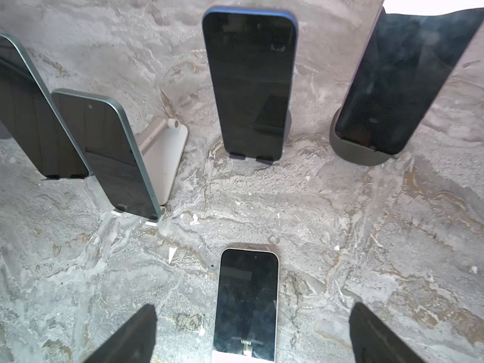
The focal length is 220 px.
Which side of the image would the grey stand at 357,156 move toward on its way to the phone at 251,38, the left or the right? Left.
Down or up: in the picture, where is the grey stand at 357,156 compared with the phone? Down.
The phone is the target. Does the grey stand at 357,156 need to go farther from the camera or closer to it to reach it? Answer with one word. Closer.
